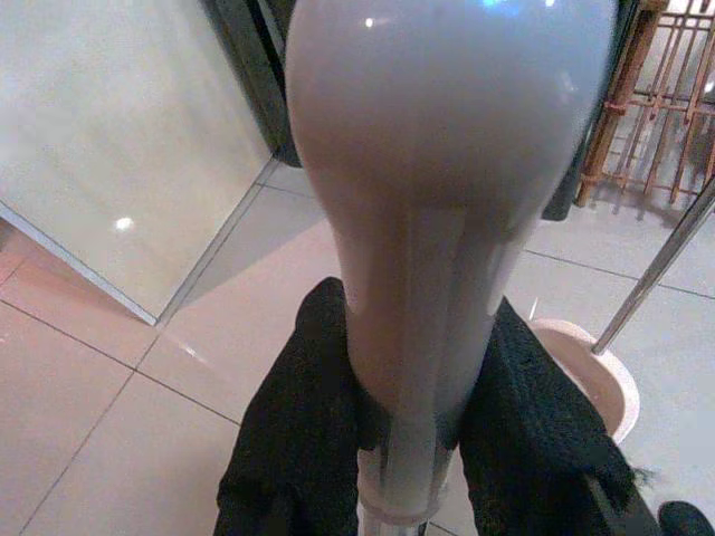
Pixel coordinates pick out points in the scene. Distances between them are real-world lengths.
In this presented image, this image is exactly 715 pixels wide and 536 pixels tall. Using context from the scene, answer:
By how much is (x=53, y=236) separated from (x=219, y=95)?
45.5cm

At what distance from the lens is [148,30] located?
831 millimetres

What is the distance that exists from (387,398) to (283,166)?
1189mm

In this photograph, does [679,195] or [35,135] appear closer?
[35,135]

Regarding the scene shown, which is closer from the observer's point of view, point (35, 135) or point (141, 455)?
point (35, 135)

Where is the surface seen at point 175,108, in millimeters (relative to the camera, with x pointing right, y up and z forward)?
(-381, 331, 924)

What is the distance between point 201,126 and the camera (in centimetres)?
99.2

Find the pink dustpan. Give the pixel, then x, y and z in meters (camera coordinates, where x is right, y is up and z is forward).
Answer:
[587, 374], at (0.383, -0.178, 0.764)

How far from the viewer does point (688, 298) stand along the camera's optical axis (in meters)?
0.839

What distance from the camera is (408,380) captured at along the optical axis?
0.062 meters

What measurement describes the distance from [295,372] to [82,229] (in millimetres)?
930

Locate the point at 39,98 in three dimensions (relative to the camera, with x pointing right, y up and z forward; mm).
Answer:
(-515, 274, 716)

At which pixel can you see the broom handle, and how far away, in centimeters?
(659,267), 51.5 centimeters

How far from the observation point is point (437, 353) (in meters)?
0.059

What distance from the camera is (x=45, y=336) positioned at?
3.532 feet

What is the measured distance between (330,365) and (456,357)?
1.8cm

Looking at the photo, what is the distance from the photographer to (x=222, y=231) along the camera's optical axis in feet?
3.708

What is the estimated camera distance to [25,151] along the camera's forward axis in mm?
722
